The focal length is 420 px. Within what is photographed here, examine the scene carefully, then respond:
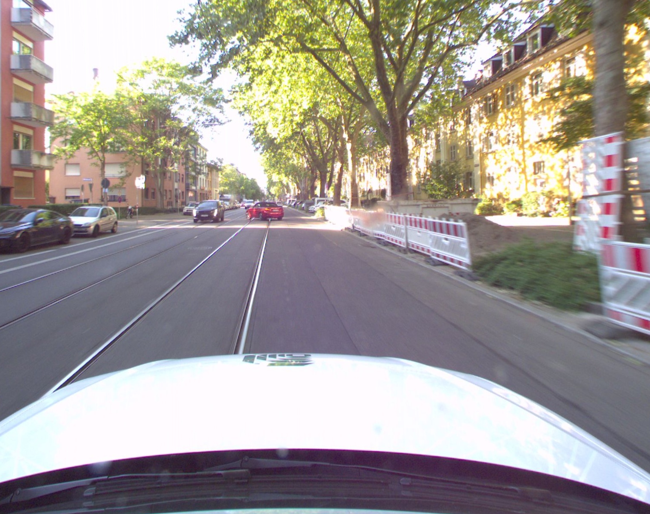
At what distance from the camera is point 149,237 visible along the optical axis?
1699 centimetres

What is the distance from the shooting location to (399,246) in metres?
13.6

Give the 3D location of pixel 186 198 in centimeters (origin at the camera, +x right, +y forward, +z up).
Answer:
(-2452, 6962, 1003)

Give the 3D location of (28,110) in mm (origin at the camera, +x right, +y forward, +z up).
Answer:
(-17205, 21200, 8241)

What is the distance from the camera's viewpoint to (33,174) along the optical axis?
23938 millimetres

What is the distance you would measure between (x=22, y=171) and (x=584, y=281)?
91.7ft

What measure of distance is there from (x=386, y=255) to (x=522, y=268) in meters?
5.14

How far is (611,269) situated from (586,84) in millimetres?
18731

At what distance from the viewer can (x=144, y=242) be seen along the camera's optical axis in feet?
49.6

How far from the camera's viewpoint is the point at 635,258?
495cm

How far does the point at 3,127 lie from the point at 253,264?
2097 centimetres

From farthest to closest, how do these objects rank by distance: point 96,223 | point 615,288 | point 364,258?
point 96,223
point 364,258
point 615,288

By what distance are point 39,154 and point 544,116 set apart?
1238 inches

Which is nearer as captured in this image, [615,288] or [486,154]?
[615,288]

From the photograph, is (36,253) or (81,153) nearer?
(36,253)

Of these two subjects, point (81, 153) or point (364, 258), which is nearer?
point (364, 258)

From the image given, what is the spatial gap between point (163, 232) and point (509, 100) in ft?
86.3

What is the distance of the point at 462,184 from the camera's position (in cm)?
4103

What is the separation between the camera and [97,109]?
3320cm

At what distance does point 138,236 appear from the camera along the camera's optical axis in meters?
17.7

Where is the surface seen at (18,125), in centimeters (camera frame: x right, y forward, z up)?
(-1846, 2203, 768)

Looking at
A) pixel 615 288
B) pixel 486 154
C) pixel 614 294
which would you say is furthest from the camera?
pixel 486 154

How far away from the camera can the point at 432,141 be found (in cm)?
4716
